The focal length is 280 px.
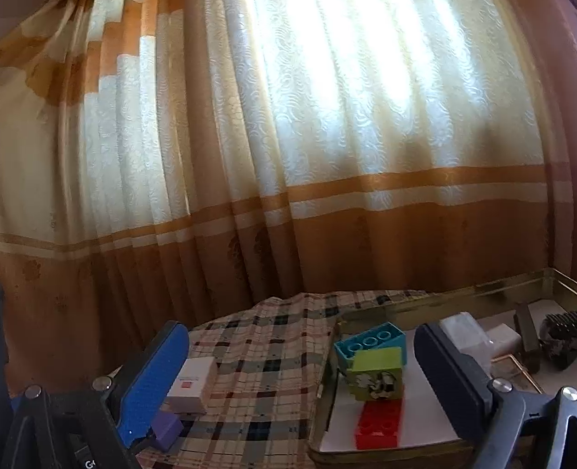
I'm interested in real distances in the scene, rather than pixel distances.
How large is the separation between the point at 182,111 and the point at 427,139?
57.6cm

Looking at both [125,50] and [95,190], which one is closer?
[125,50]

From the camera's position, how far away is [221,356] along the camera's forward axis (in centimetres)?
35.0

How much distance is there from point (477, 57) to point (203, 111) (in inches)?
24.60

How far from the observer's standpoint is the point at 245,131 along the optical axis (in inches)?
23.75

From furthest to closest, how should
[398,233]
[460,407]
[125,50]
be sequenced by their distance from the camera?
1. [125,50]
2. [398,233]
3. [460,407]

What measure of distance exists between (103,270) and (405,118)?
123.2 cm

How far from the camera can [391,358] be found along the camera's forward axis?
19.2 centimetres

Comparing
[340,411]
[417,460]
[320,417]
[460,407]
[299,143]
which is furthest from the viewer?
[299,143]

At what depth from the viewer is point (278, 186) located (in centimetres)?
59.9

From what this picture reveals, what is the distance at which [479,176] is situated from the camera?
17.02 inches

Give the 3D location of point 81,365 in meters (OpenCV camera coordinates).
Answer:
(-0.855, 0.521, 0.830)

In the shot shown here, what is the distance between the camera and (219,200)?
648mm

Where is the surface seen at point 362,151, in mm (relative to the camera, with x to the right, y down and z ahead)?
(134, -151, 486)

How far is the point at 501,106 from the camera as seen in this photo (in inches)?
14.81

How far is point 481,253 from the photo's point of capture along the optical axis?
0.432 m

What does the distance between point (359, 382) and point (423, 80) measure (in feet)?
1.577

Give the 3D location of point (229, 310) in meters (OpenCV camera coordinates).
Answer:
(-0.152, 0.195, 0.700)

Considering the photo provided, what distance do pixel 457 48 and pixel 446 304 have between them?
0.511 m

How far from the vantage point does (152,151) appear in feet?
2.510

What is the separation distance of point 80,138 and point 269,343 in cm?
128.2

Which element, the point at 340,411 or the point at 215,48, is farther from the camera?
the point at 215,48
